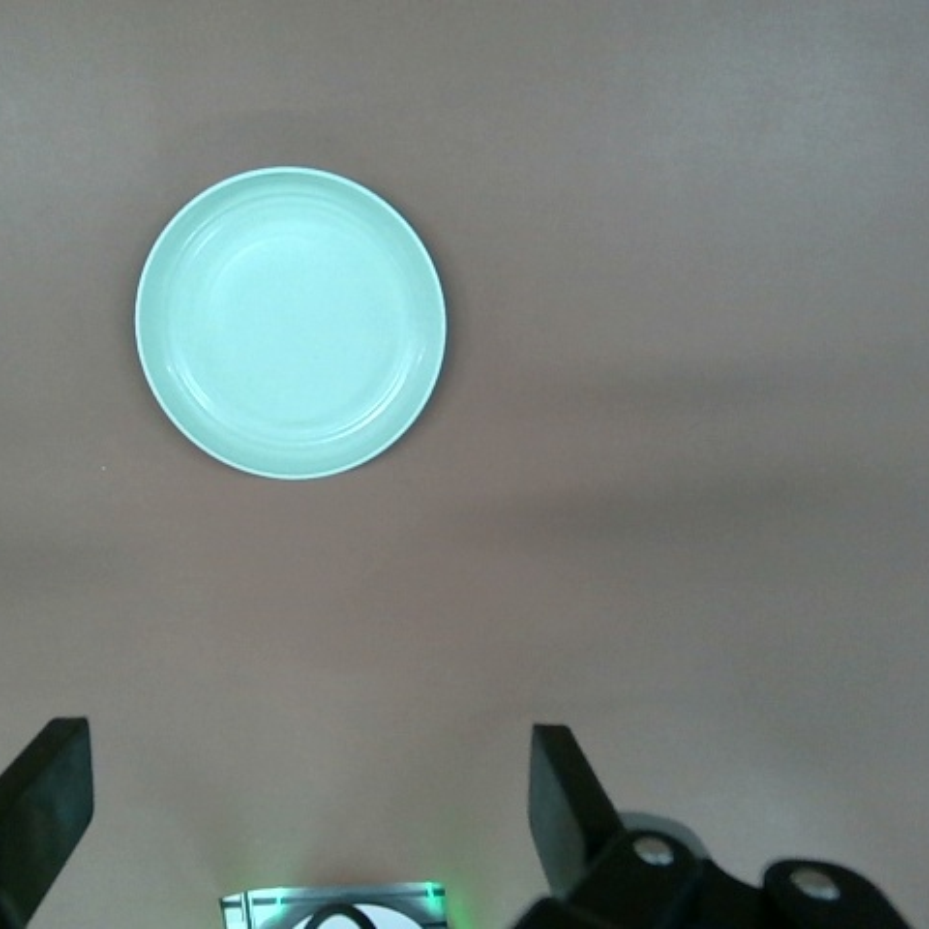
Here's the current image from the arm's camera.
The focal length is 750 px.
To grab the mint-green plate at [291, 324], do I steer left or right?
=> left
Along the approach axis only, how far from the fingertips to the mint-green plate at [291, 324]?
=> ~35.1 cm
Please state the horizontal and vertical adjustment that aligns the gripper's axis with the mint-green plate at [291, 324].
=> 3.6 cm to the left, 11.5 cm up
